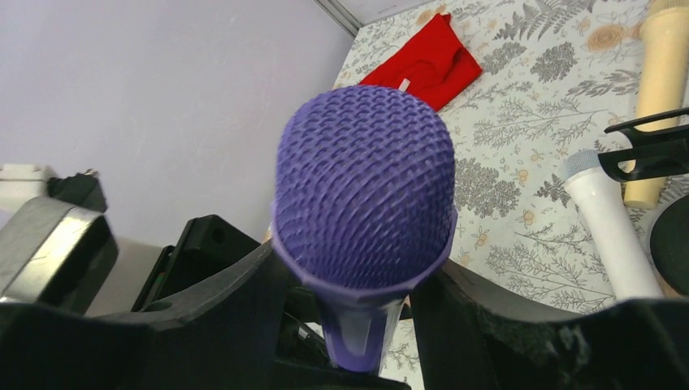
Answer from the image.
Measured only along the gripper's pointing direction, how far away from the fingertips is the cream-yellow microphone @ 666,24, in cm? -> 28.3
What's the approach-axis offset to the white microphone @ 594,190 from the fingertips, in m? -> 0.145
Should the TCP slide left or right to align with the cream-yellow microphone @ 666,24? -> right
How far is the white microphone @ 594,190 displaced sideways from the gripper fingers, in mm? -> 243 to the right
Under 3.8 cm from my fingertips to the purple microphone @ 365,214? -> No.
